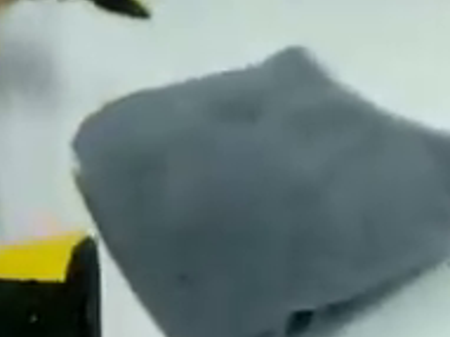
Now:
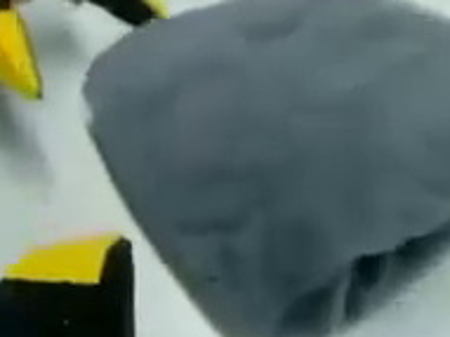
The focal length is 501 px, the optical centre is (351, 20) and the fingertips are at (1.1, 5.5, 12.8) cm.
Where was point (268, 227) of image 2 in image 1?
[222, 283]
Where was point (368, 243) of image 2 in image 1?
[302, 301]
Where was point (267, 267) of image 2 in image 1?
[219, 312]
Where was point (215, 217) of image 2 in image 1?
[181, 268]
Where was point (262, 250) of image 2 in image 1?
[215, 297]
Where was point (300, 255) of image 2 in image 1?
[246, 305]
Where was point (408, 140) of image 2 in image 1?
[343, 213]
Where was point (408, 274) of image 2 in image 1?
[332, 333]
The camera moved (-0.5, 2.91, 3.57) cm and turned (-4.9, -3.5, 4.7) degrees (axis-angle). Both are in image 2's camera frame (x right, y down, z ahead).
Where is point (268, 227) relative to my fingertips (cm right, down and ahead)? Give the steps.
In image 1: (222, 283)
Lens distortion: too large to triangulate
Estimated depth ≈ 14.8 cm
Right of the camera ≈ -2.6 cm
Down from the camera ≈ 6.6 cm
Offset = (right, down, depth) - fingertips = (-2.6, 6.6, 14.8) - (1.1, 5.5, 12.8) = (-3.7, 1.1, 2.0) cm
Is that point where the fingertips would close? no
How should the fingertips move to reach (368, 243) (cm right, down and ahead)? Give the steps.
In image 1: (302, 301)
Lens distortion: too large to triangulate
Estimated depth ≈ 14.3 cm
Right of the camera ≈ 0.5 cm
Down from the camera ≈ 6.9 cm
Offset = (right, down, depth) - fingertips = (0.5, 6.9, 14.3) - (1.1, 5.5, 12.8) = (-0.6, 1.4, 1.5) cm
Is that point where the fingertips would close? no
